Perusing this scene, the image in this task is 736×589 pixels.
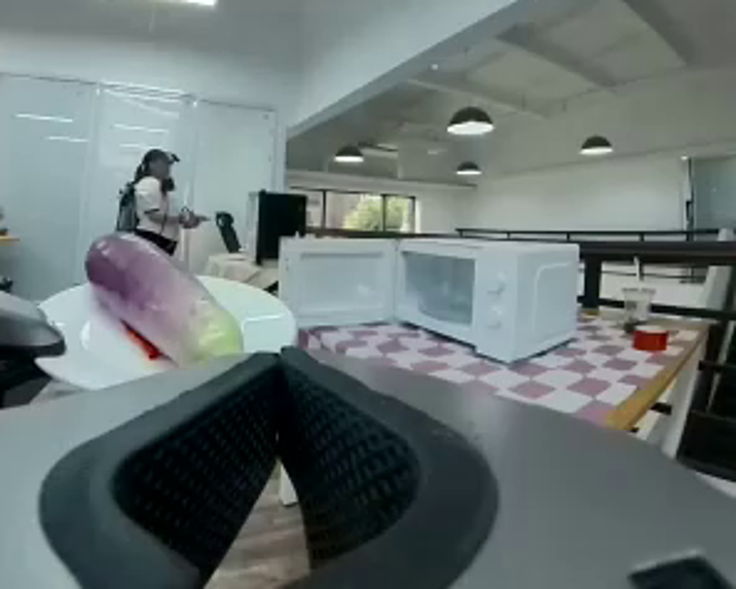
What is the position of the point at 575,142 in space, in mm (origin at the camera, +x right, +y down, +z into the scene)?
(3560, -2265, 5744)

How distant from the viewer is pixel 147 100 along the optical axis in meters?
3.171

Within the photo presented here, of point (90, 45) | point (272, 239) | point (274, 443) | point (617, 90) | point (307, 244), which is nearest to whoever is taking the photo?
point (274, 443)

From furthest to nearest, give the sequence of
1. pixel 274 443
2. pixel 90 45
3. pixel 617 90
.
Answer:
1. pixel 617 90
2. pixel 90 45
3. pixel 274 443

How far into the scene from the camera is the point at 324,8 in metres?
3.137

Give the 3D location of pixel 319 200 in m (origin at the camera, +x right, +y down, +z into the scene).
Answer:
(-0.776, -1.528, 6.050)

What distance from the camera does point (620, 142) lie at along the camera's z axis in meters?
5.277

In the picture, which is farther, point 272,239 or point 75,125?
point 75,125

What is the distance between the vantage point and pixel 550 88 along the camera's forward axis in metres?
5.534

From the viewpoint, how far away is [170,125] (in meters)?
3.376

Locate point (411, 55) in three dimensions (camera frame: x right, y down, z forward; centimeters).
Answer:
(36.0, -156.8, 221.7)

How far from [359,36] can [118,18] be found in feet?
8.942

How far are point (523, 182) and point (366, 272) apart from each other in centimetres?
642.9

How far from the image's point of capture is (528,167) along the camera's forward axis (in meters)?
6.395

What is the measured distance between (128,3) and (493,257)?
4450 millimetres

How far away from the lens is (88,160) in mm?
3007

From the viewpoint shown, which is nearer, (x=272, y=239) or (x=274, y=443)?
(x=274, y=443)

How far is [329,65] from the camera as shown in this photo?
3217mm

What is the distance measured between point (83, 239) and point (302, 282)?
3489mm

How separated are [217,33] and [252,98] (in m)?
0.888

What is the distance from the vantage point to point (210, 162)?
3.712 meters

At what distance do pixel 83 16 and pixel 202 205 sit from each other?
2.562 m

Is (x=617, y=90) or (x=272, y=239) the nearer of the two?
(x=272, y=239)
